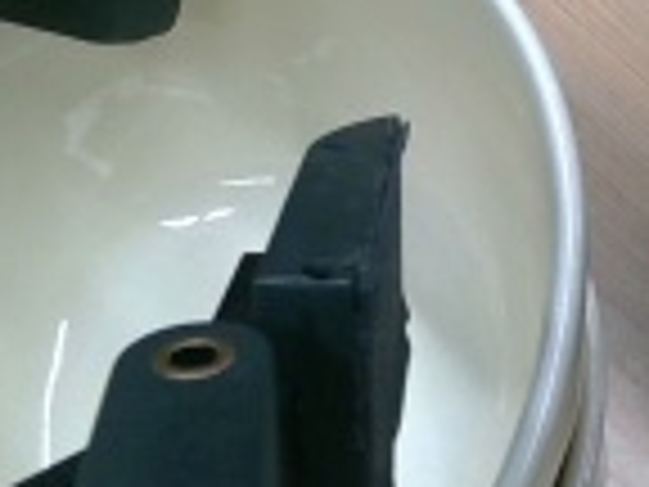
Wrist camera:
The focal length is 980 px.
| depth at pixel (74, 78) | 6.7 in |
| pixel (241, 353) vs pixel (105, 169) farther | pixel (105, 169) |
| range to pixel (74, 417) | 7.1 in |
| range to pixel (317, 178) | 3.4 in |
